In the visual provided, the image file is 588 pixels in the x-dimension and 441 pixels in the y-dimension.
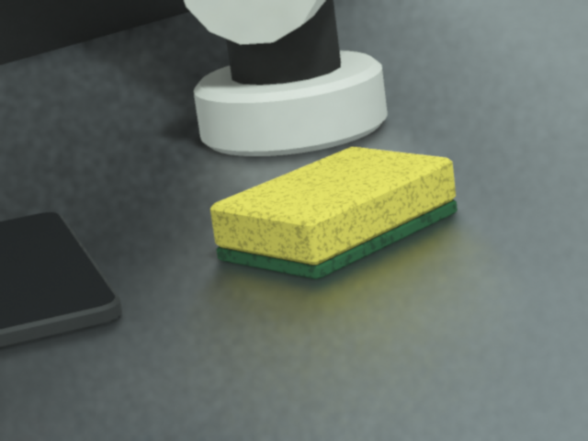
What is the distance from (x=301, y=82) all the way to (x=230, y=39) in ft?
0.150

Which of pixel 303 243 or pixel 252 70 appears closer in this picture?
pixel 303 243

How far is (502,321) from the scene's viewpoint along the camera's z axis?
1.956 ft

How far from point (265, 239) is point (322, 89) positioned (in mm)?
193

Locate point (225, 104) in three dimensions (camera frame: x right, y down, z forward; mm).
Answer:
(-37, -63, 863)

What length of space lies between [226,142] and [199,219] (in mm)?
110

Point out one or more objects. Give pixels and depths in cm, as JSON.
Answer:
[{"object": "sponge", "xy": [333, 211], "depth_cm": 66.9}]

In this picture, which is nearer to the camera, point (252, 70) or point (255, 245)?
point (255, 245)

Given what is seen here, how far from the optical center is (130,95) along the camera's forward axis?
1.059 m

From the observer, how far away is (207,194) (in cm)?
81.0

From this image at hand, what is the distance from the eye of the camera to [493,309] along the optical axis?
609mm

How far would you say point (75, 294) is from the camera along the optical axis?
2.175ft

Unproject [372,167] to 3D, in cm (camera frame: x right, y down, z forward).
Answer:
(3.6, -2.4, 72.2)

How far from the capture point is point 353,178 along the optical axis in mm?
709

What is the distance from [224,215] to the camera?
69.4cm

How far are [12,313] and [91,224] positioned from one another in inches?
5.53

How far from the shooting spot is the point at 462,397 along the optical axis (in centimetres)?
53.6

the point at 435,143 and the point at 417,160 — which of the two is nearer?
the point at 417,160
